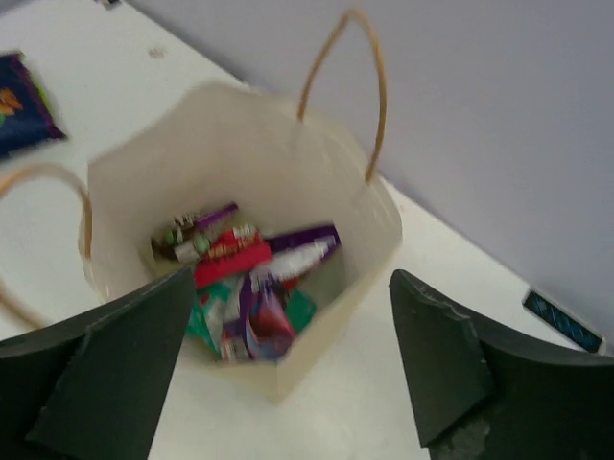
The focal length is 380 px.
Q1. Could you check if point (223, 139) is closer to the camera than 50 cm? Yes or no?
A1. yes

Q2. Which is nearer to us in this shot, point (332, 280) or point (463, 444)?
A2. point (463, 444)

Q3. How far away from the viewer does point (20, 70) sit?
A3. 57 cm

Q4. Is point (77, 84) at a shallower depth than point (108, 258)? Yes or no?
A4. no

Q5. Tell me how far into the scene point (334, 147) sits, measured from the camera.
A5. 31 cm

Q6. Say how far point (334, 147) is from point (20, 70).
A6. 56 cm

